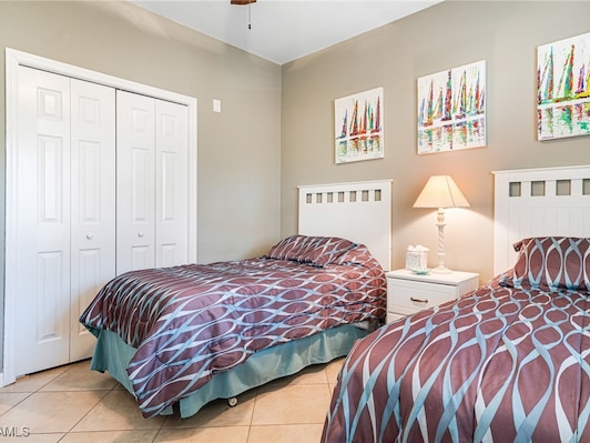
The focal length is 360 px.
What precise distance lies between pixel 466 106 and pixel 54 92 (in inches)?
115

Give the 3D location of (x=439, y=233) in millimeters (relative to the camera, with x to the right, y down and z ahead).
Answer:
(1068, 90, 2635)

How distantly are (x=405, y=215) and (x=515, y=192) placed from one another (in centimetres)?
83

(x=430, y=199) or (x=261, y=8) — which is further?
(x=261, y=8)

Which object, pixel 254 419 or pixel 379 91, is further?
pixel 379 91

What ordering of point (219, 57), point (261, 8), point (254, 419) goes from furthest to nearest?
point (219, 57), point (261, 8), point (254, 419)

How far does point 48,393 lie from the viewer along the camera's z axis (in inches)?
88.5

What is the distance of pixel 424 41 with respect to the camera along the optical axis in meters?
2.87

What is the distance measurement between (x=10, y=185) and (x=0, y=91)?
585 millimetres

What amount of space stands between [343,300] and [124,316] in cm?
133

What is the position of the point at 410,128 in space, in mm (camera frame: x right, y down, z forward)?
(956, -765, 2956)

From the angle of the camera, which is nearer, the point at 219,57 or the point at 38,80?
the point at 38,80

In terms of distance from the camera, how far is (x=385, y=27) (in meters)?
3.12

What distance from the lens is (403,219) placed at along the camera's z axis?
9.85ft

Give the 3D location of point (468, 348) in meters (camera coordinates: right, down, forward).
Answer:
(0.49, 0.36, 1.01)

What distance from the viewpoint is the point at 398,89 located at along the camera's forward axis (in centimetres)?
303

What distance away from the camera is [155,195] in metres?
3.13

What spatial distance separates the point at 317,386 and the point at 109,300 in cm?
138

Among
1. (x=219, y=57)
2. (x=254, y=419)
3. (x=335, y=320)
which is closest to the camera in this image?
(x=254, y=419)

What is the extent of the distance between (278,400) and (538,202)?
2.02 meters

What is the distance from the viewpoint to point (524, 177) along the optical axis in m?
2.34

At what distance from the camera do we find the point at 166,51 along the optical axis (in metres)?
3.17

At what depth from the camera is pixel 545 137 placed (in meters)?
2.26
